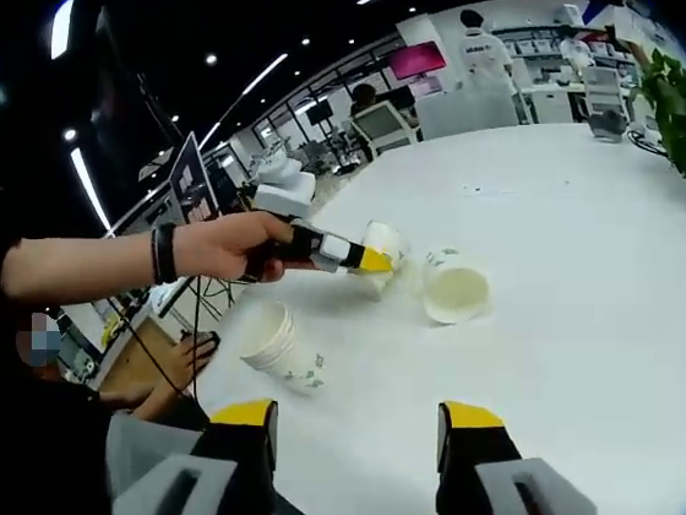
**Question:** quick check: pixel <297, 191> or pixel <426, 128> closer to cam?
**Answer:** pixel <297, 191>

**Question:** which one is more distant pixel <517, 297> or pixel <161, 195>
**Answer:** pixel <161, 195>

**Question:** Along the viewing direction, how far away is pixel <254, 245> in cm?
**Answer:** 26.6 cm

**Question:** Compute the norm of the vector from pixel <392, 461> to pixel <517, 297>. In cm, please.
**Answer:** 21.8 cm

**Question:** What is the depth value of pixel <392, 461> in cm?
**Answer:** 16.8 cm

